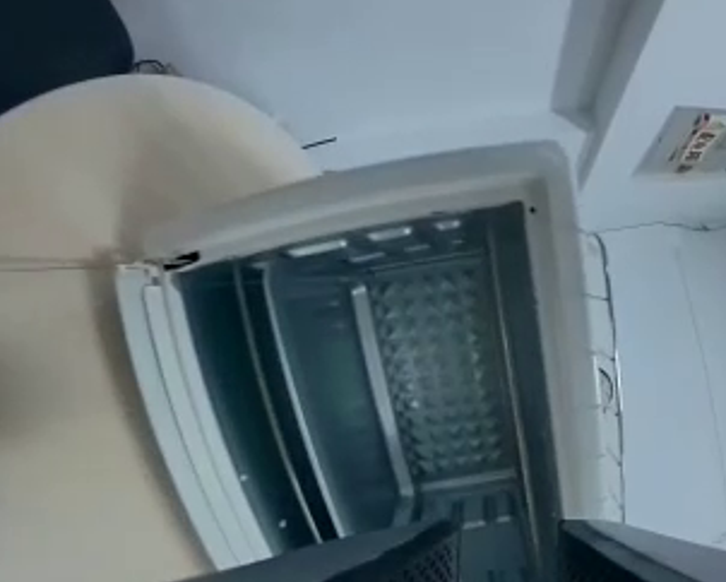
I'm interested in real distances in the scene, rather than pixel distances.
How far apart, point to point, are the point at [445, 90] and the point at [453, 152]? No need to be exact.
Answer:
1128 millimetres
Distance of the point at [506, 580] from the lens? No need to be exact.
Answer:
262 millimetres
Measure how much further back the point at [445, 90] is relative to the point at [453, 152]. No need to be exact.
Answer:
942 millimetres
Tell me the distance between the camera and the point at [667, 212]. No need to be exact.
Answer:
1445 millimetres
